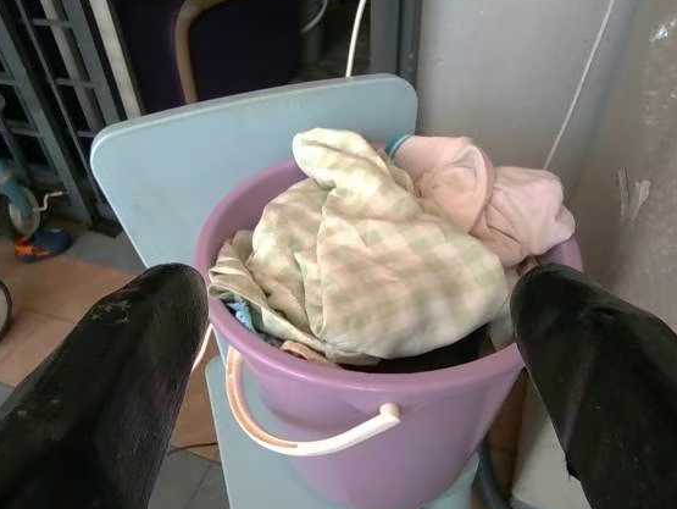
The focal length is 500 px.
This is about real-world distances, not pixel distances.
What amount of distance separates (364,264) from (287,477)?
12.78 inches

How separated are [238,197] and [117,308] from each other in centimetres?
41.5

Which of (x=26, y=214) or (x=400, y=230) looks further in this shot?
(x=26, y=214)

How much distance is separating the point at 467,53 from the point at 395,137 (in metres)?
0.404

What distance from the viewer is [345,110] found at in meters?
0.554

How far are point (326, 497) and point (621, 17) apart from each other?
0.816 metres

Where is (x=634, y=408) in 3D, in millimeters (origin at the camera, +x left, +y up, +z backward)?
(-40, -21, -66)

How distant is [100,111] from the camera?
120.6cm

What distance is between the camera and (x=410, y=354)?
13.50 inches

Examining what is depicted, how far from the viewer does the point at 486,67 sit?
889 millimetres

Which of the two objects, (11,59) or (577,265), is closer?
(577,265)

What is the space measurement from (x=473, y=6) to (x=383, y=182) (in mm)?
577

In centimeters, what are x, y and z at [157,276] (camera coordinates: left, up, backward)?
(3.3, -0.4, -8.9)

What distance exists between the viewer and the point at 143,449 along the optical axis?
0.231ft

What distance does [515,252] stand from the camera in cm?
41.0

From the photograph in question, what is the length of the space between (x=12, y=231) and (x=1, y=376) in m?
0.449

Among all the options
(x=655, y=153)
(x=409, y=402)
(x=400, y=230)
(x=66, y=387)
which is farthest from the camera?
(x=655, y=153)

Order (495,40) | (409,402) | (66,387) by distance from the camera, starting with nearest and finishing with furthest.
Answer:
(66,387) → (409,402) → (495,40)

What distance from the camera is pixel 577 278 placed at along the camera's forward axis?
8.9cm

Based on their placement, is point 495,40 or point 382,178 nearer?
point 382,178

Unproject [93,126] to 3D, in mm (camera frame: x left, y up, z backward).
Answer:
(614, 320, -1223)

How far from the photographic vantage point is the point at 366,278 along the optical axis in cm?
34.6

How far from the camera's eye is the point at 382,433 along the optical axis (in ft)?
1.101
